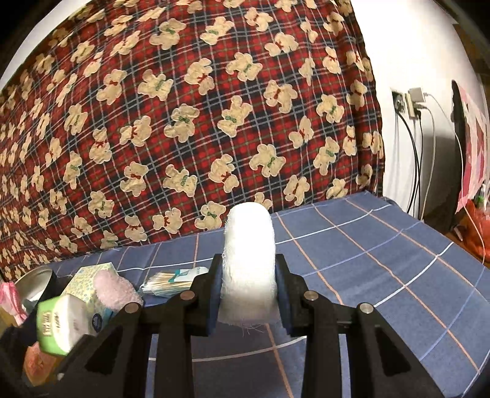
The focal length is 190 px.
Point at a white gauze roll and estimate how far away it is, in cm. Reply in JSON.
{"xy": [249, 289], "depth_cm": 9.6}
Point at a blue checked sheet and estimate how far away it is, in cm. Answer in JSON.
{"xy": [356, 249], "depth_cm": 25.7}
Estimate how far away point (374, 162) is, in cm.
39.3
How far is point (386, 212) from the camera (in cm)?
32.3
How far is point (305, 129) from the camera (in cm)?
36.5
